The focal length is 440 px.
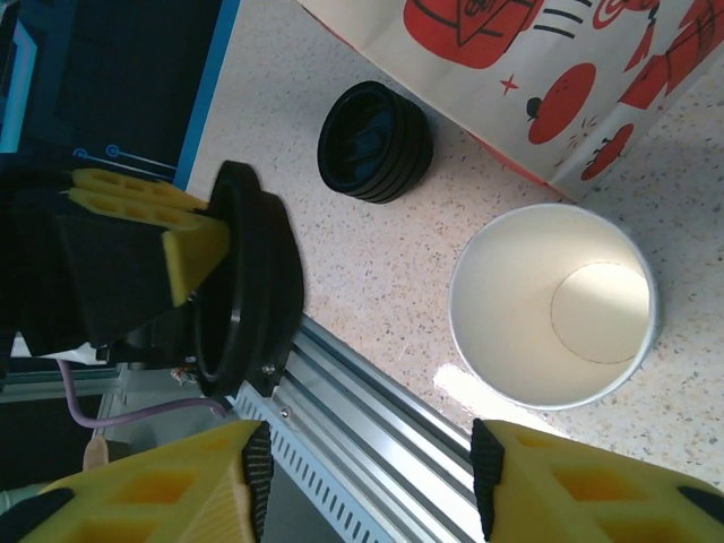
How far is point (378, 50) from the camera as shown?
0.413 ft

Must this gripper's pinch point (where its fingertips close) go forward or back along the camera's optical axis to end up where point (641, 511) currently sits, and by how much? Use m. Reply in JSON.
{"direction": "back", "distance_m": 0.036}

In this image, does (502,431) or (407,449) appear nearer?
(502,431)

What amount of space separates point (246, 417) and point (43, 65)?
52.1 cm

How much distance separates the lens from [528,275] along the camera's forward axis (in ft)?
0.830

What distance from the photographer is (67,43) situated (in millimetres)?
574

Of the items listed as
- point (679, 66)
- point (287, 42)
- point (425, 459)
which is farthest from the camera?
point (287, 42)

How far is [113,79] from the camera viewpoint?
2.041ft

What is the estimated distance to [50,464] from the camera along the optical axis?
0.778m

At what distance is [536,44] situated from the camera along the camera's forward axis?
0.158 metres

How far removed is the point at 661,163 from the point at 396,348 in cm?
22.6

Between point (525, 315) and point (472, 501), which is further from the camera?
point (472, 501)

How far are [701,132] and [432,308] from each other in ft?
0.663

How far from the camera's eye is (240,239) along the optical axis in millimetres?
148

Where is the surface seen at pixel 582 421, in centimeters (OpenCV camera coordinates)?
(13.5, 9.0, 27.2)

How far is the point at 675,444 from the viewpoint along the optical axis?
0.784 feet

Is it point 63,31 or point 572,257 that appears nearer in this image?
point 572,257

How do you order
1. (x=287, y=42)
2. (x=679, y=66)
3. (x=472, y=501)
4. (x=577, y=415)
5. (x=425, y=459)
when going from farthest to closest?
(x=287, y=42)
(x=425, y=459)
(x=472, y=501)
(x=577, y=415)
(x=679, y=66)

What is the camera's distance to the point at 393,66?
0.133 meters

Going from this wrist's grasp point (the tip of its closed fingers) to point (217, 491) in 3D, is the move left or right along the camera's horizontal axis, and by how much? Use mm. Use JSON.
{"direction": "left", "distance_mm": 23}

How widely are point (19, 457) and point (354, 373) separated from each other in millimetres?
699

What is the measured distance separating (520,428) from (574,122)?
179mm

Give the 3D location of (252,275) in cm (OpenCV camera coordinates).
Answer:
(-3.6, 0.0, 14.5)

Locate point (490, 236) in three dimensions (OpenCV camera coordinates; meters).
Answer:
(0.061, -0.019, 0.212)

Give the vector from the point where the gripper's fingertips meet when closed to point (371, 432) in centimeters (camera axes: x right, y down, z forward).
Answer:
(0.5, 10.0, 28.8)

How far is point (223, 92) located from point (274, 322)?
568 mm

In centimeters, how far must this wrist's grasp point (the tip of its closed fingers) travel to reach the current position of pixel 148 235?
11.4
